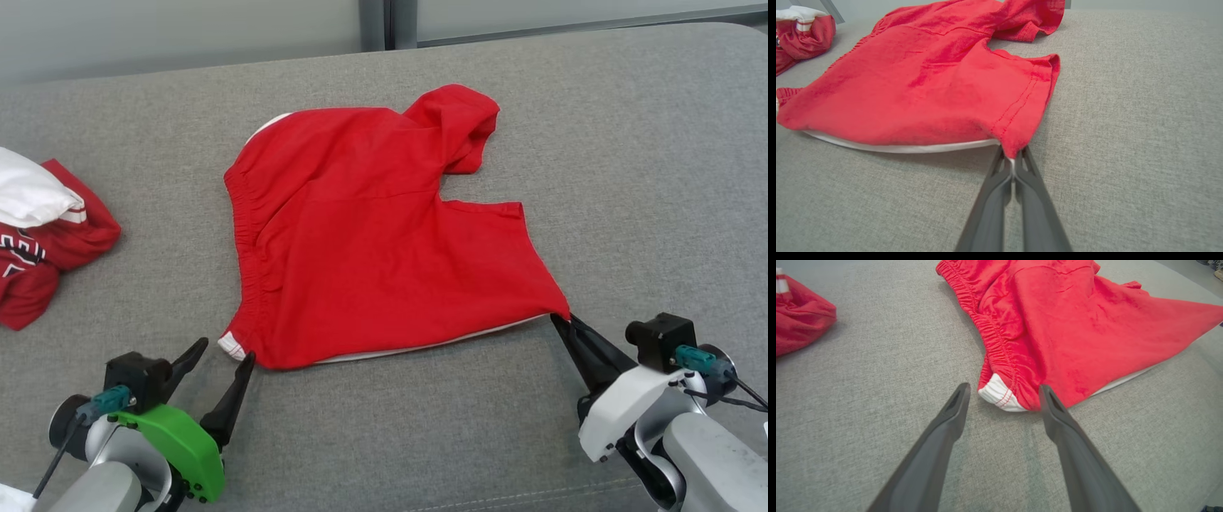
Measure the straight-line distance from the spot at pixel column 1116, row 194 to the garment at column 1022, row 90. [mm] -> 90 mm
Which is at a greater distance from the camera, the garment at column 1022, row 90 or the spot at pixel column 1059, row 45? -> the spot at pixel column 1059, row 45
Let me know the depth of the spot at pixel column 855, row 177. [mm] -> 157 mm
